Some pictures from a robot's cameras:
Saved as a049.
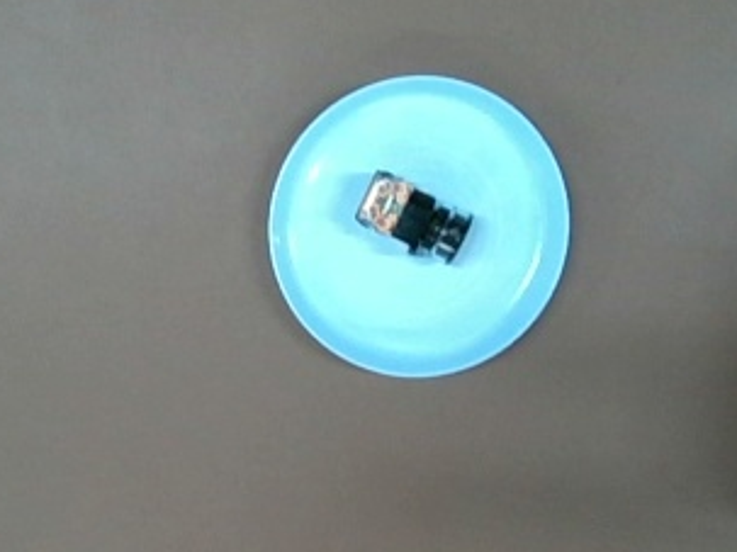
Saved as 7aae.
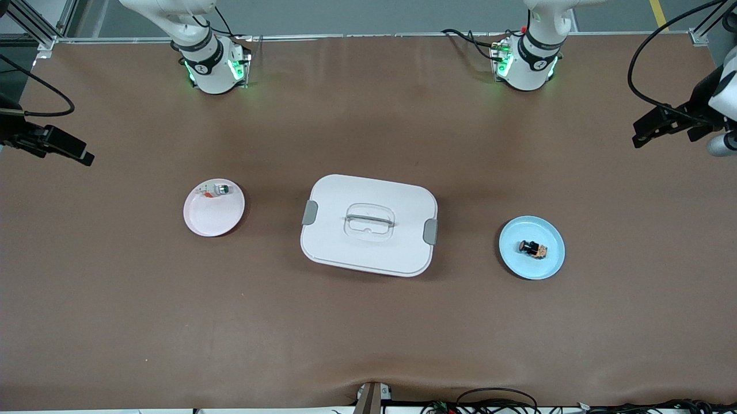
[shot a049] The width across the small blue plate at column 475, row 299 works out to 0.19 m.
